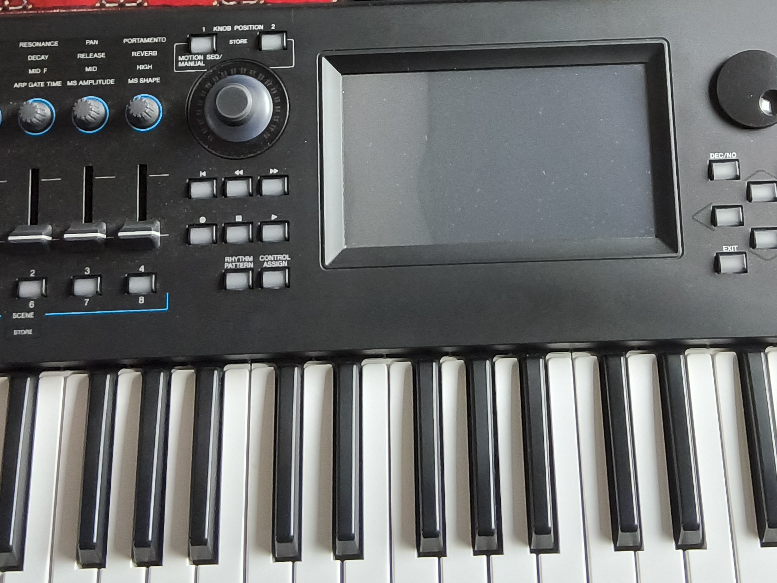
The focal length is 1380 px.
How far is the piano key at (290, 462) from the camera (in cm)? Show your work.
Opposite edges: (290, 363), (286, 561)
Physical size ≈ 9.7 cm
Size in pixels = √((290 - 286)² + (561 - 363)²) = 198 px
Depth = focal length × physical size / size in pixels = 1380 × 9.7 / 198 = 67.6 cm
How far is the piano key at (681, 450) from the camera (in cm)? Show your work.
Opposite edges: (670, 352), (689, 549)
Physical size ≈ 9.7 cm
Size in pixels = √((689 - 670)² + (549 - 352)²) = 198 px
Depth = focal length × physical size / size in pixels = 1380 × 9.7 / 198 = 67.6 cm
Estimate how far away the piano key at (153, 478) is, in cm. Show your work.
Opposite edges: (156, 367), (147, 565)
Physical size ≈ 9.8 cm
Size in pixels = √((156 - 147)² + (565 - 367)²) = 198 px
Depth = focal length × physical size / size in pixels = 1380 × 9.8 / 198 = 68.3 cm
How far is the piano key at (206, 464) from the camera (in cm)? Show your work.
Opposite edges: (210, 365), (202, 564)
Physical size ≈ 9.8 cm
Size in pixels = √((210 - 202)² + (564 - 365)²) = 199 px
Depth = focal length × physical size / size in pixels = 1380 × 9.8 / 199 = 68.0 cm
